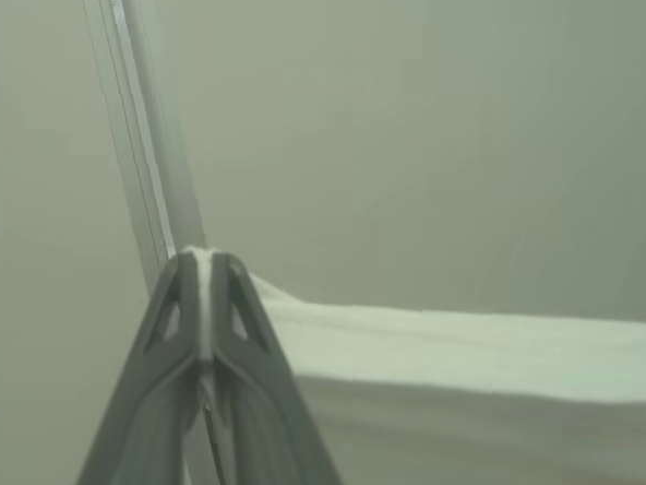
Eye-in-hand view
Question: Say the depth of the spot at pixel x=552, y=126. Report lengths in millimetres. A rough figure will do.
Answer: 734 millimeters

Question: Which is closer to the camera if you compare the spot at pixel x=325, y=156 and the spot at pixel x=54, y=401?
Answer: The spot at pixel x=54, y=401

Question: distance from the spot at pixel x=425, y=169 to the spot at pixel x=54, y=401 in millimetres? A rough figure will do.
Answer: 496 millimeters

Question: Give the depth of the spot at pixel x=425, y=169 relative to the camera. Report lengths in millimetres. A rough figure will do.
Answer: 681 millimeters

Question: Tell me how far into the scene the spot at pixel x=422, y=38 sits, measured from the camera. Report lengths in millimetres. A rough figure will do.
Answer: 667 millimeters

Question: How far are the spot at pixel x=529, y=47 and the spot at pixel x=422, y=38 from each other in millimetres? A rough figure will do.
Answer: 149 millimeters

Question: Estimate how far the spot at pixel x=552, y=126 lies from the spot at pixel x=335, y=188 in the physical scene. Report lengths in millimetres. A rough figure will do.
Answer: 292 millimeters

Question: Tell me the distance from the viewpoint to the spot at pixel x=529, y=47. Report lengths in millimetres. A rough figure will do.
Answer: 723 millimeters

